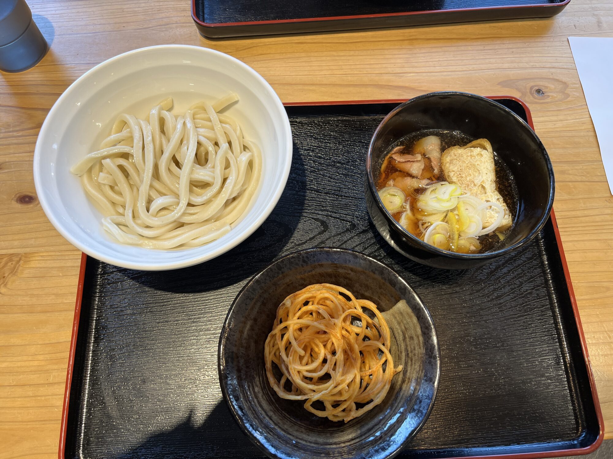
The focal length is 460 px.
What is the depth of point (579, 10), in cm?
51.6
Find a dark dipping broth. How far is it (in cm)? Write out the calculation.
Location: (429, 174)
Edges: (386, 151), (516, 213)
Apparent size = sqrt((516 - 386)^2 + (213 - 151)^2) = 144 px
True size ≈ 12.0 cm
Depth = focal length * true size / apparent size = 460 * 12.0 / 144 = 38.3 cm
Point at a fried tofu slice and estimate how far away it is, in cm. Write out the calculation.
Location: (476, 175)
Edges: (458, 146), (508, 227)
Apparent size = sqrt((508 - 458)^2 + (227 - 146)^2) = 95 px
True size ≈ 7.8 cm
Depth = focal length * true size / apparent size = 460 * 7.8 / 95 = 37.8 cm
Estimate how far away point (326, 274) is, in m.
0.35
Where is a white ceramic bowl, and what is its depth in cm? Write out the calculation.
Location: (138, 98)
Edges: (35, 184), (278, 98)
Apparent size = sqrt((278 - 35)^2 + (184 - 98)^2) = 258 px
True size ≈ 20.3 cm
Depth = focal length * true size / apparent size = 460 * 20.3 / 258 = 36.2 cm
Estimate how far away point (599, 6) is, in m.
0.52
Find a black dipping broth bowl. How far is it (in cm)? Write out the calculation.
Location: (474, 126)
Edges: (367, 152), (553, 187)
Apparent size = sqrt((553 - 367)^2 + (187 - 152)^2) = 189 px
True size ≈ 14.9 cm
Depth = focal length * true size / apparent size = 460 * 14.9 / 189 = 36.3 cm
